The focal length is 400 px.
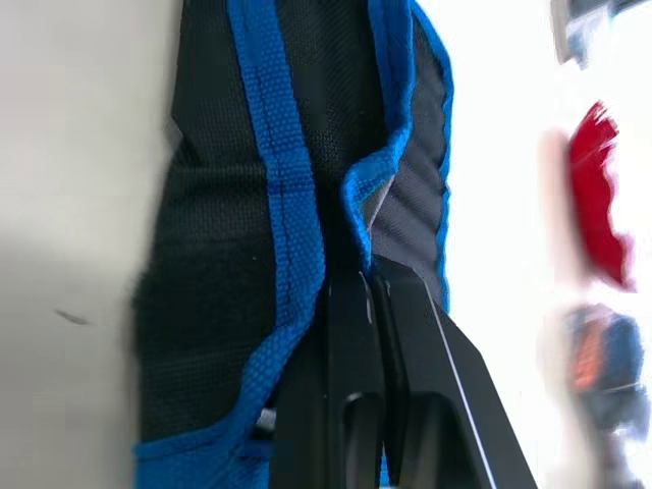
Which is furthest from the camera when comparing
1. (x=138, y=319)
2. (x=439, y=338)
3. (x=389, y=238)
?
(x=389, y=238)

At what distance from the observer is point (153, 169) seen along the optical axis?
93 millimetres

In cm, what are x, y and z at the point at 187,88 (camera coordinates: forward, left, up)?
(9.6, 3.4, 3.7)

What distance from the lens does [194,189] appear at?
0.093 metres

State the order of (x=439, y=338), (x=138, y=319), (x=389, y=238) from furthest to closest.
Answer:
(x=389, y=238)
(x=138, y=319)
(x=439, y=338)

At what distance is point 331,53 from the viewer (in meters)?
0.115

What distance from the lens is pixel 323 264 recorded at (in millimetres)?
80

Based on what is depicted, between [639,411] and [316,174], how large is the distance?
0.361 m

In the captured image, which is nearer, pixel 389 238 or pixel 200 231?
pixel 200 231

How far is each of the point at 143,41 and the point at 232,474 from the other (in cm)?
10.1

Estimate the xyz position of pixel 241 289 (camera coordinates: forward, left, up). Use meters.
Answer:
(0.090, 0.019, -0.011)

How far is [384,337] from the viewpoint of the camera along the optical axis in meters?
0.065

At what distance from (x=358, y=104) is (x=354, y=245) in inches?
1.98

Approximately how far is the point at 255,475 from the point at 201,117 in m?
0.079

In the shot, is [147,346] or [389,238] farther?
[389,238]

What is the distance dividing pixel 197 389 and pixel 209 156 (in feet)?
0.175

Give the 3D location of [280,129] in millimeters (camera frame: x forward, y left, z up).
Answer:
(98, 11, 27)

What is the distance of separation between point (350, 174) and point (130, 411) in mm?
72

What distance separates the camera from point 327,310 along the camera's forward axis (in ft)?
0.224

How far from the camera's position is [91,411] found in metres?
0.077

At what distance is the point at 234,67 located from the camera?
3.86 inches

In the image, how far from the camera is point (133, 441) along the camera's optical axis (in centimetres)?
7.9

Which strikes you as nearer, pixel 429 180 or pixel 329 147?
pixel 329 147
